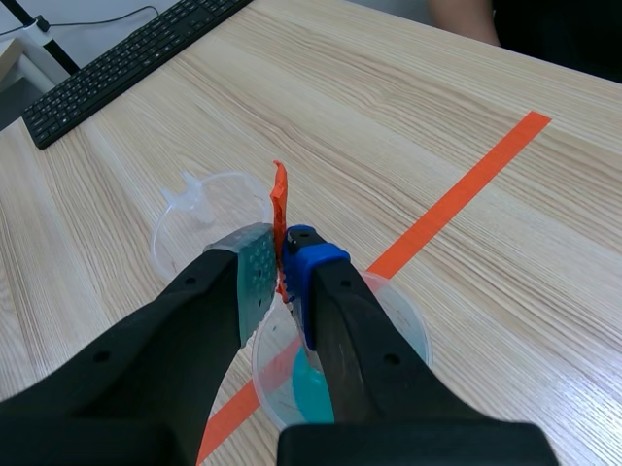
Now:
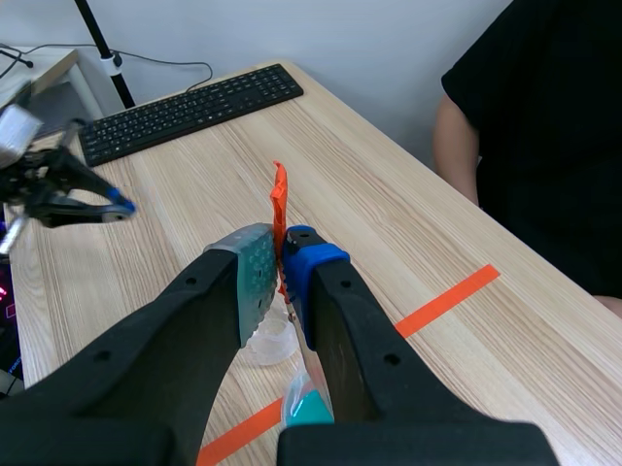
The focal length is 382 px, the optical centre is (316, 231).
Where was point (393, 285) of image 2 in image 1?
[404, 174]
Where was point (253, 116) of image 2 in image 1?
[205, 39]
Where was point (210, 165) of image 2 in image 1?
[165, 106]
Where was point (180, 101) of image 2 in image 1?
[122, 49]
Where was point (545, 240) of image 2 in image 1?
[607, 72]
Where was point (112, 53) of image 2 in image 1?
[35, 19]
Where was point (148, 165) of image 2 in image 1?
[100, 128]
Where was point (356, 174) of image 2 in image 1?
[334, 60]
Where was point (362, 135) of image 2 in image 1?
[334, 15]
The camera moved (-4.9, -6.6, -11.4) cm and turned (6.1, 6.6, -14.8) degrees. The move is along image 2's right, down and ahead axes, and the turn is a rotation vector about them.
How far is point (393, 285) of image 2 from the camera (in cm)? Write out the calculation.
In image 1: (404, 174)
Lens distortion: small
Without the rotation = (404, 174) rotated by (-6.1, -6.6, 14.8) degrees = (365, 233)
Parallax in y = 233 − 285 = -52 px
Pixels from centre = 233 − 231 = 2 px
Depth = (focal length × move down − pixels from centre × move ahead) ÷ parallax = (382 × (-6.6) − 2 × (-11.4)) ÷ (-52) = (-2521.2 − (-22.8)) ÷ (-52) = -2498.4 ÷ (-52) = 48.0 cm
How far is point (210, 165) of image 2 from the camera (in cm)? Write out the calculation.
In image 1: (165, 106)
Lens distortion: small
Without the rotation = (165, 106) rotated by (-6.1, -6.6, 14.8) degrees = (151, 104)
Parallax in y = 104 − 165 = -61 px
Pixels from centre = 104 − 231 = -127 px
Depth = (focal length × move down − pixels from centre × move ahead) ÷ parallax = (382 × (-6.6) − (-127) × (-11.4)) ÷ (-61) = (-2521.2 − 1447.8) ÷ (-61) = -3969 ÷ (-61) = 65.1 cm
